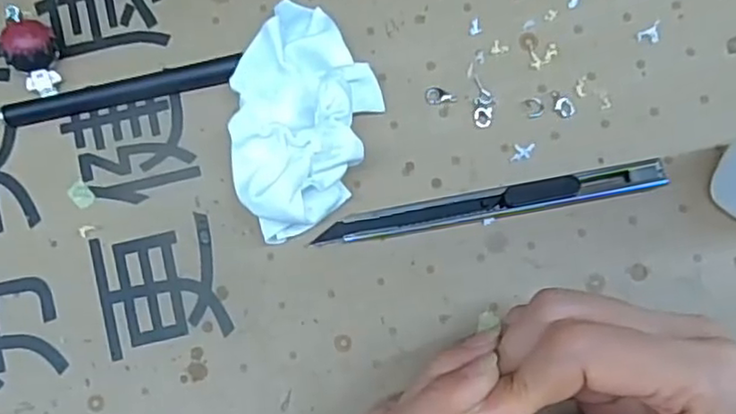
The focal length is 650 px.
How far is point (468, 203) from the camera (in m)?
0.245
